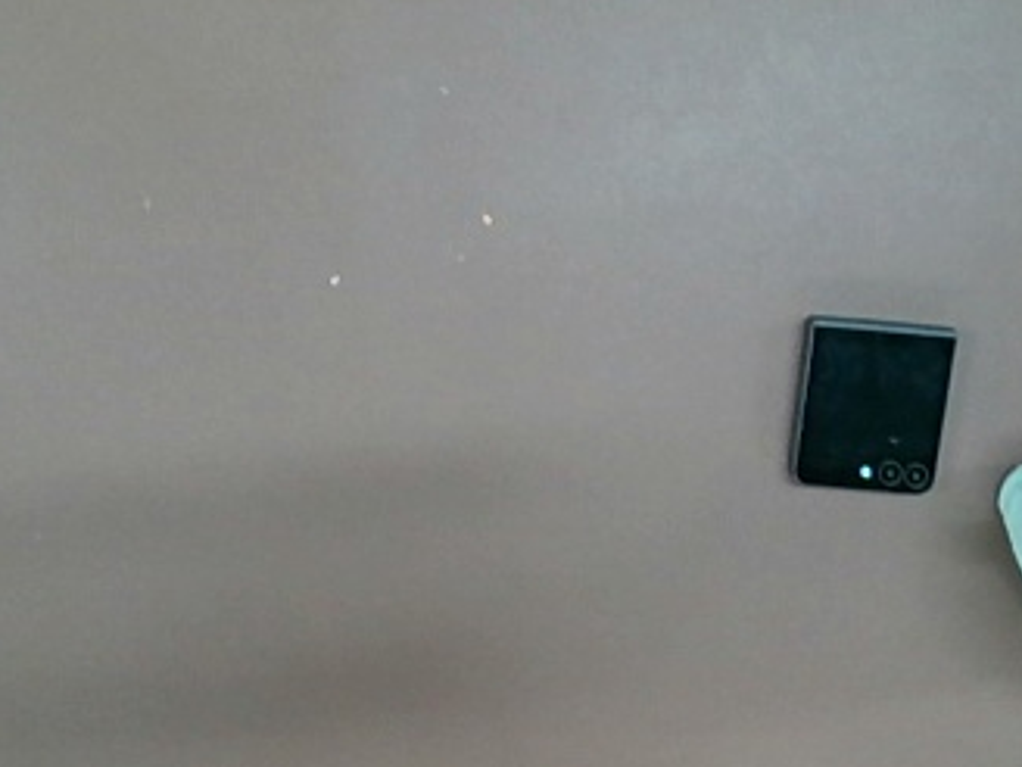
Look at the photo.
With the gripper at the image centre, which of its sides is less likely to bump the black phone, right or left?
left
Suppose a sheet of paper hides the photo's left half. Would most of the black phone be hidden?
no
